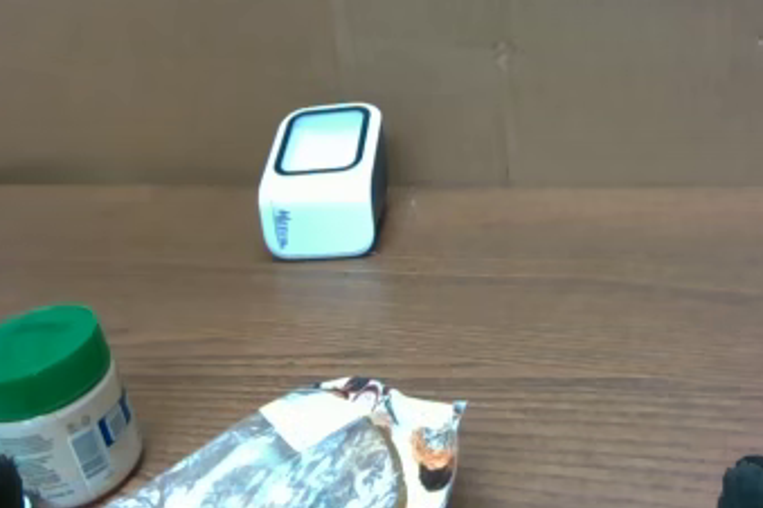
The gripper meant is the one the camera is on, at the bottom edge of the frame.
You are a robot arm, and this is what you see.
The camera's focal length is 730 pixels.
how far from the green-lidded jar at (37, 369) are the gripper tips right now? approximately 28.1 cm
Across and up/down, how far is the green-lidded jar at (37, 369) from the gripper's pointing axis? left by 15.4 cm and down by 12.7 cm
